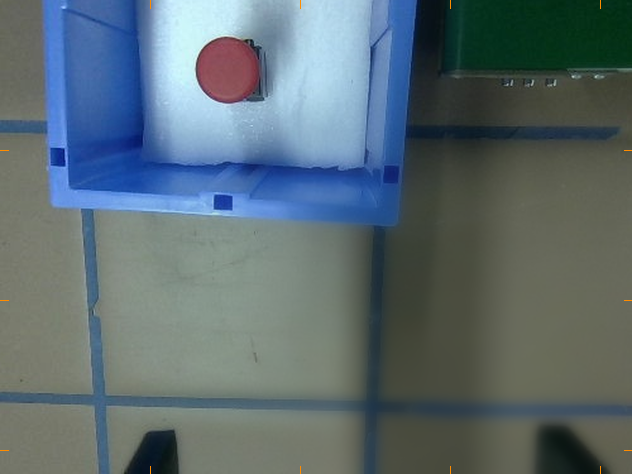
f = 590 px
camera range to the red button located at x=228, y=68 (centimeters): 34.3
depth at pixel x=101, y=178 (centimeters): 36.4
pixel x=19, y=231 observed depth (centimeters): 48.0
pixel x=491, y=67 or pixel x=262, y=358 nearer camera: pixel x=491, y=67
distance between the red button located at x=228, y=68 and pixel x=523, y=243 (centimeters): 28.0
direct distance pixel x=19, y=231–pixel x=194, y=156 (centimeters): 17.1
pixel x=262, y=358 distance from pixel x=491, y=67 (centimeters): 29.5
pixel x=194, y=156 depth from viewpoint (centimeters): 43.2
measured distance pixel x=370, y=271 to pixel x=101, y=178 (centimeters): 22.6
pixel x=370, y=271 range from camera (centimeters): 48.6
